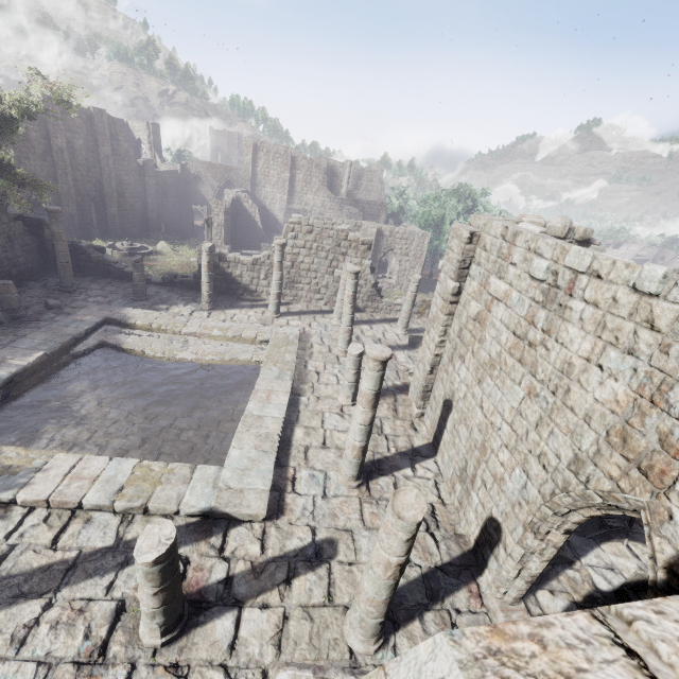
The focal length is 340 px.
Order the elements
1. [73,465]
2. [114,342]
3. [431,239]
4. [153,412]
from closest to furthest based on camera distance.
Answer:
[73,465], [153,412], [114,342], [431,239]

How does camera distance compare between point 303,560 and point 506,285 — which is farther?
point 506,285

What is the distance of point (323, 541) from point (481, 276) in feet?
24.9

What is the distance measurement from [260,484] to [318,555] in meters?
2.07

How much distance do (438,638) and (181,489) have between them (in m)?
8.12

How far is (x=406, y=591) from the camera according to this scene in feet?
22.5

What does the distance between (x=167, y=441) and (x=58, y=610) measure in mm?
4307

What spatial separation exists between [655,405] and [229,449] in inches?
340

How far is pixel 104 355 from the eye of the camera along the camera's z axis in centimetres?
1295

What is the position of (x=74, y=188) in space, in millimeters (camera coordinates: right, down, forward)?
(-26753, -15280, 34312)

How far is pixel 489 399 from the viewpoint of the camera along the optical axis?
8.02 m

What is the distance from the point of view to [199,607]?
6055 millimetres

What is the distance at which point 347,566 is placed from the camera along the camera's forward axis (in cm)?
711

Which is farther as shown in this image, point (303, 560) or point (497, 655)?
point (303, 560)

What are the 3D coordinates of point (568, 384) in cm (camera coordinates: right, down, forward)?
(390, 77, 579)

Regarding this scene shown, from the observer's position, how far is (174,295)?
18766mm

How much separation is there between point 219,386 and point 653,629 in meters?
12.6

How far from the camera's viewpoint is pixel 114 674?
513 centimetres

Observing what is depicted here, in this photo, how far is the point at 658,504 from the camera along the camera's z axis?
4.15 metres

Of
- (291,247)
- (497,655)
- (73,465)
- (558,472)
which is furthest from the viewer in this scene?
(291,247)

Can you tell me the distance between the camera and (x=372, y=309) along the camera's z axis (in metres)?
21.1

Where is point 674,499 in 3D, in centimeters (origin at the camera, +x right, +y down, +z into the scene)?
(392, 187, 398)
